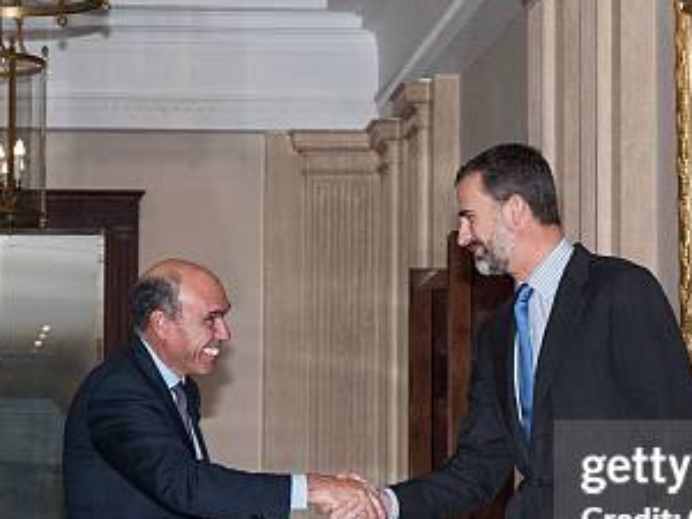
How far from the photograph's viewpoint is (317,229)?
41.3 ft

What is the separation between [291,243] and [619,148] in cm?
478

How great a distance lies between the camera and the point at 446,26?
426 inches

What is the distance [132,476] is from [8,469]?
21.9ft

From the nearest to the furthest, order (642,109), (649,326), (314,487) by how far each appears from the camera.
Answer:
(649,326) < (314,487) < (642,109)

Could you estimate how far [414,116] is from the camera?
38.5 ft

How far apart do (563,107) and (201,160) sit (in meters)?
4.10

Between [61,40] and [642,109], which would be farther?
[61,40]

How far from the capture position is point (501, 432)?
5.38 m

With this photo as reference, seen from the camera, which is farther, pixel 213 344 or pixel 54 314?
pixel 54 314

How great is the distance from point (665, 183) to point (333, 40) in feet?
16.4

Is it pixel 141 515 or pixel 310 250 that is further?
pixel 310 250

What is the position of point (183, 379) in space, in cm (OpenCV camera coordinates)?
(-38, 28, 581)

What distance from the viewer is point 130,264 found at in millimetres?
12483

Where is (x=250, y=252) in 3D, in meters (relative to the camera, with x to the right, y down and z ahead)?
(-0.48, -0.03, 12.61)

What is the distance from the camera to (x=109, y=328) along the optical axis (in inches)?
486

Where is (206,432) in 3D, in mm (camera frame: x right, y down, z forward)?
(-692, 858, 12462)

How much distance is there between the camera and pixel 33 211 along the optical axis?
892 centimetres

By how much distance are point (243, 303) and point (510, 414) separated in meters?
7.54

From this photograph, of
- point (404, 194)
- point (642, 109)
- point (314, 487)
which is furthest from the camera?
point (404, 194)

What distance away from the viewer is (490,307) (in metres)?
10.3

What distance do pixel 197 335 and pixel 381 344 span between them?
271 inches

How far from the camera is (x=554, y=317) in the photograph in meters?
4.91
